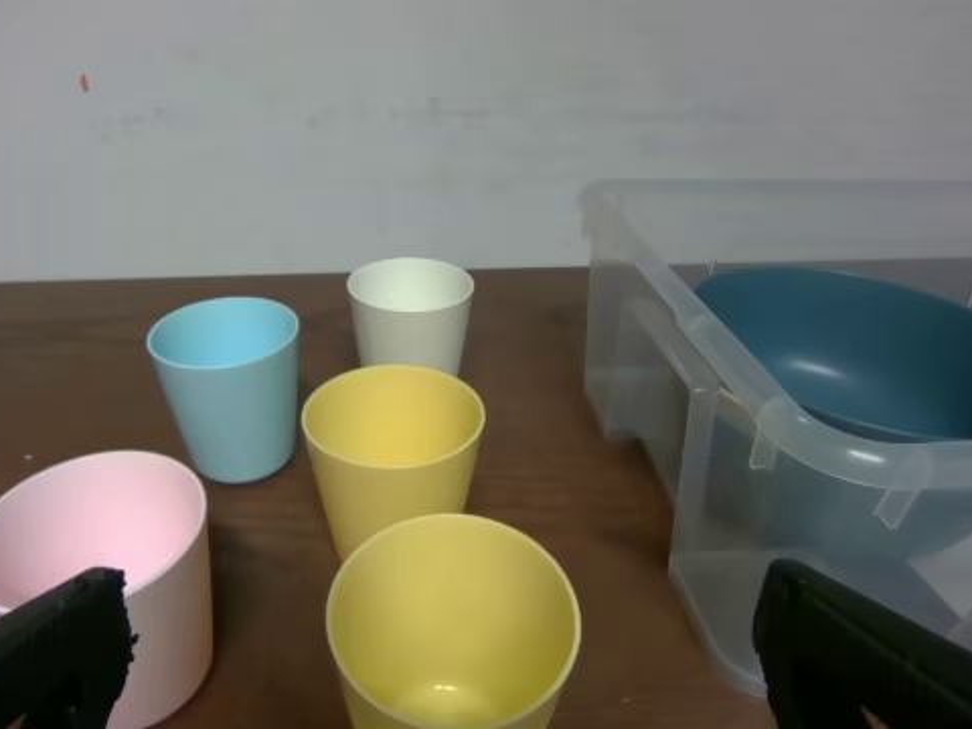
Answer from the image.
If the robot kept only the left half of the image, would the light blue cup at (225, 343) still be visible?
yes

If every pixel's x is replaced by image width minus x, does the yellow cup at (391, 418) then sit to the right or left of the light blue cup at (225, 343)?
left

To back away from the pink cup at (108, 509), should the gripper move toward the left or right side of the image?
right

A vertical partition drawn in the image halfway between the pink cup at (108, 509) and the yellow cup at (391, 418) splits the picture in two. Which part holds the yellow cup at (391, 418): right or left?
right

